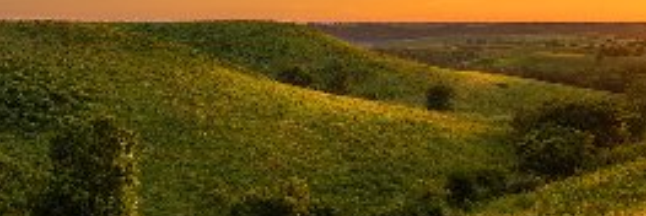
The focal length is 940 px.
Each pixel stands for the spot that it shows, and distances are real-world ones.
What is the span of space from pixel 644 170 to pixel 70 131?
2578 centimetres

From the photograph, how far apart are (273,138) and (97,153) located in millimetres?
25628

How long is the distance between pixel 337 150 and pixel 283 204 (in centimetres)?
2096

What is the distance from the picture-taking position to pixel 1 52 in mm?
78977

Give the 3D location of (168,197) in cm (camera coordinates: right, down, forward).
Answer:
(-804, 468, 4979)

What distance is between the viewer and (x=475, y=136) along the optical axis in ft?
236

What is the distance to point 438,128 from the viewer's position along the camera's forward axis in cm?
7205

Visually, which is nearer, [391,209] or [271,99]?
[391,209]

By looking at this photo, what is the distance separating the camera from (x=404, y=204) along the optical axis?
1932 inches

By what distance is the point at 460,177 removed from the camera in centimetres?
5484

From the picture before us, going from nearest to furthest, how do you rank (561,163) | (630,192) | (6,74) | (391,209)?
1. (630,192)
2. (391,209)
3. (561,163)
4. (6,74)

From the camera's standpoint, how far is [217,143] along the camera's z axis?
200 ft

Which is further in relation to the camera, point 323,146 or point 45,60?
point 45,60

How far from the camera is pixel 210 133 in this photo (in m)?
63.2

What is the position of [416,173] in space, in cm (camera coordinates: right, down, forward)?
(583, 405, 5829)

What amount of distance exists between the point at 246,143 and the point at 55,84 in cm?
1725

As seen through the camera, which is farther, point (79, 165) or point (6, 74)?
point (6, 74)

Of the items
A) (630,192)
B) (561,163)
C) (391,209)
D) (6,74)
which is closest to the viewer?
(630,192)

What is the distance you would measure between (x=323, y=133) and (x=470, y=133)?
13.2 metres

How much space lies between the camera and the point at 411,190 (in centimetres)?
5392

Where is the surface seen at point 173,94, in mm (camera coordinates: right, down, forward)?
(-11548, -1051, 73744)

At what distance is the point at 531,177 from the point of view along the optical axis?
2132 inches

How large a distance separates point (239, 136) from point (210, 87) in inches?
648
